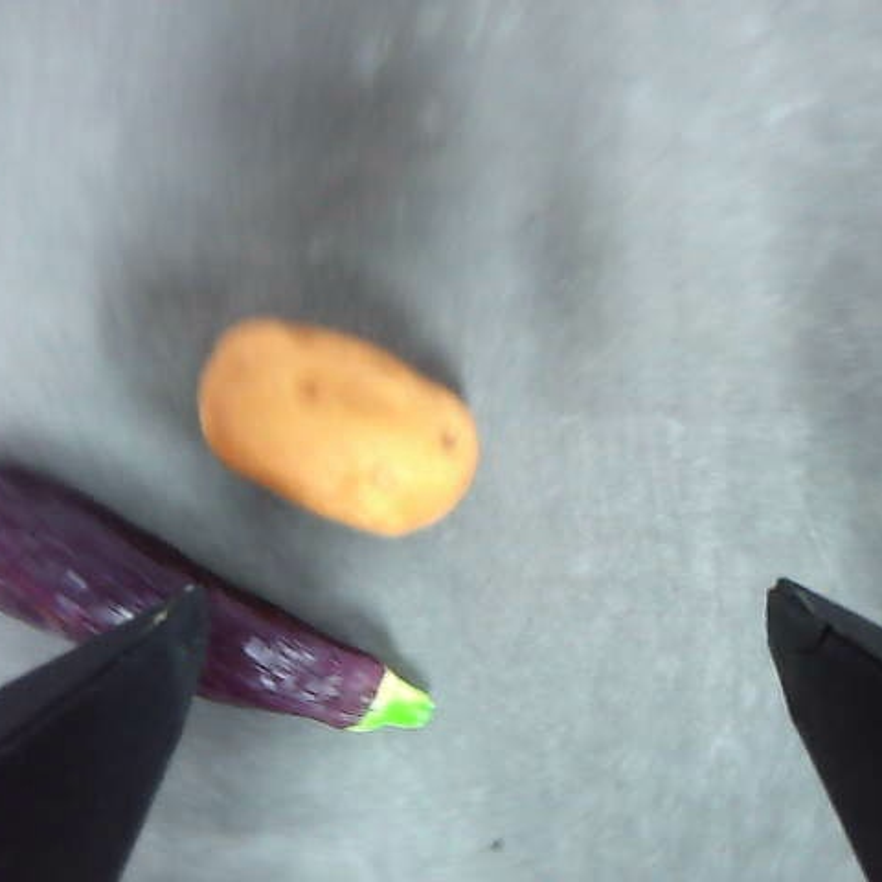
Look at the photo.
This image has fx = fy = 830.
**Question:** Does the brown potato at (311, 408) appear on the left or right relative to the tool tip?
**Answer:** Left

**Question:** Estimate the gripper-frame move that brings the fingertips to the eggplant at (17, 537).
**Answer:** 14.0 cm to the left; 4.2 cm down; 10.8 cm forward

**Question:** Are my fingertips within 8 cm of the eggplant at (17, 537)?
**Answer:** No

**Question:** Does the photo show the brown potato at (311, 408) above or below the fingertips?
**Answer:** Above

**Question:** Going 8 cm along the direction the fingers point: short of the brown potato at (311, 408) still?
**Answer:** Yes

